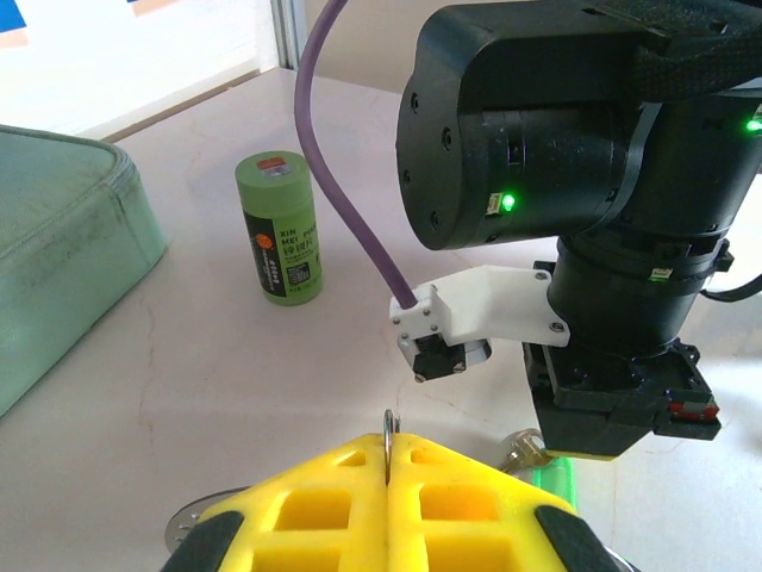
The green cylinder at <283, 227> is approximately 2 in in width.
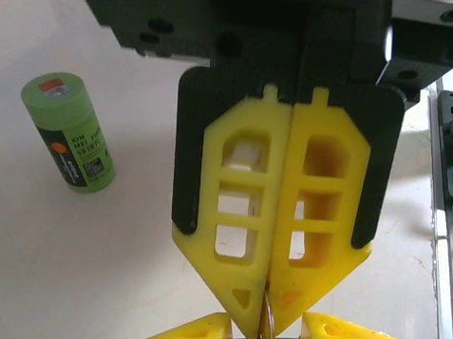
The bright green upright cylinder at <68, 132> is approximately 2 in in width.
